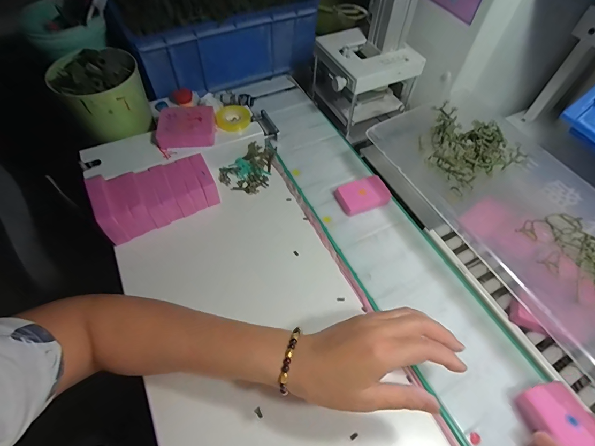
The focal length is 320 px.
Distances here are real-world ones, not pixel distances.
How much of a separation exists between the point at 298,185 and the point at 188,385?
0.294 metres

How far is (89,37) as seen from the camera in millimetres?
533

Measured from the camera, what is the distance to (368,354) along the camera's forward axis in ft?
0.840

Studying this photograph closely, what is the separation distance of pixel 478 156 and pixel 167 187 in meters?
0.386

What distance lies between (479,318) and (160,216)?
418 mm

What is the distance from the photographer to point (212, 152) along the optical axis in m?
0.477

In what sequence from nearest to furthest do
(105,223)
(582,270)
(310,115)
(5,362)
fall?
1. (5,362)
2. (582,270)
3. (105,223)
4. (310,115)

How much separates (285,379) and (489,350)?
0.239m

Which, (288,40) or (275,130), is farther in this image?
(288,40)

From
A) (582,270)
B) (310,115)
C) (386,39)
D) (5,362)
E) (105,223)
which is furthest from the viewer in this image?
(310,115)

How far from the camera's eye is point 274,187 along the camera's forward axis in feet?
1.612

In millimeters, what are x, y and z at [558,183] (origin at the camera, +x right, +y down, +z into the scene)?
(299, -45, 371)

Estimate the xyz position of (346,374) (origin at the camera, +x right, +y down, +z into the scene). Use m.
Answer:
(0.039, 0.121, 0.259)

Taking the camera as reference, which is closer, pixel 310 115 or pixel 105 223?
pixel 105 223

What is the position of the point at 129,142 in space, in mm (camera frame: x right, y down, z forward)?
(-246, -118, 473)

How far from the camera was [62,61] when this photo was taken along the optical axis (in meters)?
0.439

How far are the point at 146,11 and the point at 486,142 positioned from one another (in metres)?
0.574

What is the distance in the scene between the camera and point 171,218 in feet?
1.461

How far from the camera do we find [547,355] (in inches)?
14.67

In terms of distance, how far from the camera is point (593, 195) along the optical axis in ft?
1.174

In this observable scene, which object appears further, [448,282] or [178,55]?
[178,55]

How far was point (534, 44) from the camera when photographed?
0.483 m

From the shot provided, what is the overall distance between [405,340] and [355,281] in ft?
0.457
